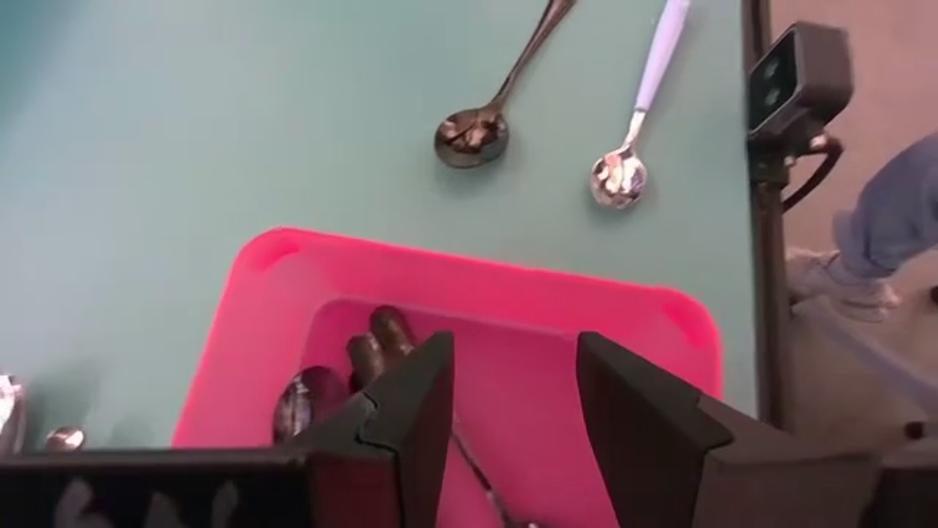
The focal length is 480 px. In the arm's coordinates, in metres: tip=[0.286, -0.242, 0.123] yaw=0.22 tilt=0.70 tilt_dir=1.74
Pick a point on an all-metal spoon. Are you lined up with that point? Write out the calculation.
All-metal spoon: at (471, 140)
Going straight down, the gripper lands at: (484, 399)
Offset right in the picture ≈ -0.007 m
Offset up in the picture ≈ 0.138 m
Picture right, in the arm's axes = (cos(yaw), sin(yaw)) = (cos(0.22), sin(0.22)) = (0.976, 0.218)
Picture up, in the arm's axes = (-sin(yaw), cos(yaw)) = (-0.218, 0.976)
Move = offset right × picture right + offset up × picture up = -0.007 × (0.976, 0.218) + 0.138 × (-0.218, 0.976) = (-0.037, 0.133) m
Target = tip + move = (0.286, -0.242) + (-0.037, 0.133) = (0.249, -0.109) m
Distance to move = √((-0.037)² + 0.133²) = 0.138 m
Lined up (within 0.02 m)? 0.138 ≥ 0.02, so no
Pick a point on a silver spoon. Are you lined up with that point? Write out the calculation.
Silver spoon: at (66, 437)
Going straight down, the gripper lands at: (484, 399)
Offset right in the picture ≈ -0.194 m
Offset up in the picture ≈ -0.018 m
Picture right, in the arm's axes = (cos(yaw), sin(yaw)) = (cos(0.22), sin(0.22)) = (0.976, 0.218)
Picture up, in the arm's axes = (-sin(yaw), cos(yaw)) = (-0.218, 0.976)
Move = offset right × picture right + offset up × picture up = -0.194 × (0.976, 0.218) + (-0.018) × (-0.218, 0.976) = (-0.185, -0.060) m
Target = tip + move = (0.286, -0.242) + (-0.185, -0.060) = (0.101, -0.302) m
Distance to move = √((-0.185)² + (-0.060)²) = 0.194 m
Lined up (within 0.02 m)? 0.194 ≥ 0.02, so no
